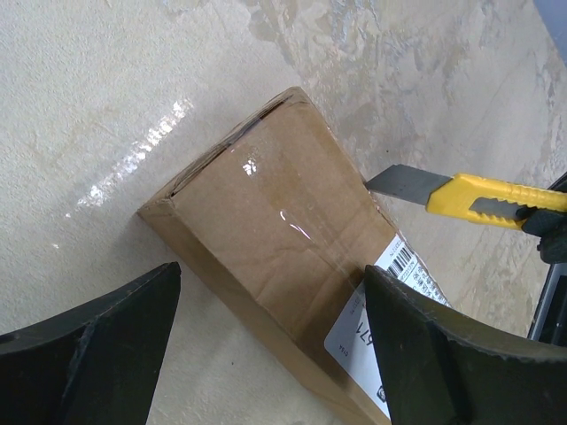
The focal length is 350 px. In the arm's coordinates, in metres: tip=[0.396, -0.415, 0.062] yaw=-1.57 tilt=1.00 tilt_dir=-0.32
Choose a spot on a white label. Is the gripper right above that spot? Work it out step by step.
White label: at (349, 338)
Going straight down, the gripper lands at: (270, 272)
Offset right in the image ~ 0.028 m
Offset up in the image ~ -0.026 m
Image right, in the arm's axes = (cos(yaw), sin(yaw)) = (cos(-1.57), sin(-1.57)) = (0.001, -1.000)
Image up, in the arm's axes = (-sin(yaw), cos(yaw)) = (1.000, 0.001)
Move = offset right * image right + offset up * image up = 0.028 * (0.001, -1.000) + (-0.026) * (1.000, 0.001) = (-0.026, -0.028) m
New position = tip + move = (0.396, -0.415) + (-0.026, -0.028) = (0.370, -0.443) m
Distance to move = sqrt((-0.026)**2 + (-0.028)**2) = 0.038 m
Lined up (within 0.02 m)? 0.038 >= 0.02, so no
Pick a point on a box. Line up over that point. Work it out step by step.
Box: at (272, 217)
Going straight down, the gripper lands at: (270, 272)
Offset right in the image ~ -0.009 m
Offset up in the image ~ 0.022 m
Image right, in the arm's axes = (cos(yaw), sin(yaw)) = (cos(-1.57), sin(-1.57)) = (0.001, -1.000)
Image up, in the arm's axes = (-sin(yaw), cos(yaw)) = (1.000, 0.001)
Move = offset right * image right + offset up * image up = -0.009 * (0.001, -1.000) + 0.022 * (1.000, 0.001) = (0.022, 0.009) m
New position = tip + move = (0.396, -0.415) + (0.022, 0.009) = (0.418, -0.406) m
Distance to move = sqrt(0.022**2 + 0.009**2) = 0.024 m
Already lined up (within 0.02 m)? 0.024 >= 0.02, so no
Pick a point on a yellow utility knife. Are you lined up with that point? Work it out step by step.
Yellow utility knife: at (477, 199)
Going straight down, the gripper lands at: (270, 272)
Offset right in the image ~ 0.080 m
Offset up in the image ~ 0.032 m
Image right, in the arm's axes = (cos(yaw), sin(yaw)) = (cos(-1.57), sin(-1.57)) = (0.001, -1.000)
Image up, in the arm's axes = (-sin(yaw), cos(yaw)) = (1.000, 0.001)
Move = offset right * image right + offset up * image up = 0.080 * (0.001, -1.000) + 0.032 * (1.000, 0.001) = (0.032, -0.080) m
New position = tip + move = (0.396, -0.415) + (0.032, -0.080) = (0.428, -0.495) m
Distance to move = sqrt(0.032**2 + (-0.080)**2) = 0.086 m
Lined up (within 0.02 m)? 0.086 >= 0.02, so no
